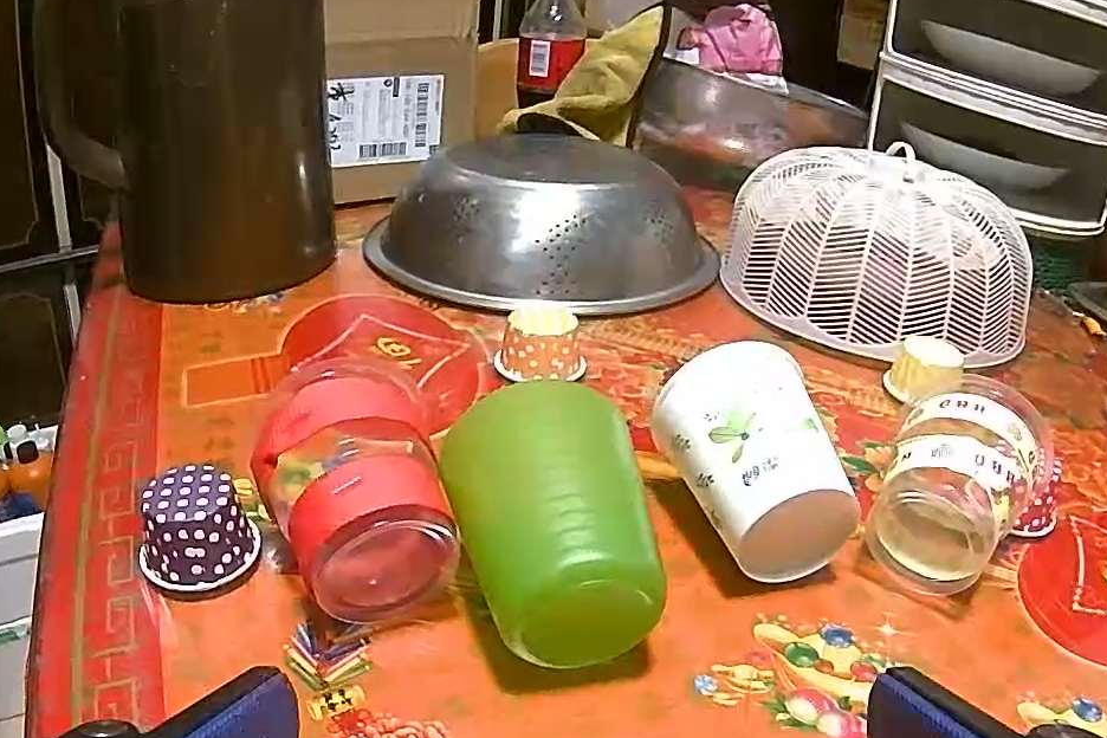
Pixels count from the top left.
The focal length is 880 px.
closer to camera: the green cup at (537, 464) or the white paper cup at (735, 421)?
green cup
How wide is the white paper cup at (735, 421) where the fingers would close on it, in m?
0.055
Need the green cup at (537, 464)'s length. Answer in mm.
97
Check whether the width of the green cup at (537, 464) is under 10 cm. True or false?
True.
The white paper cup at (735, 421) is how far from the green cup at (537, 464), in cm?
8.5
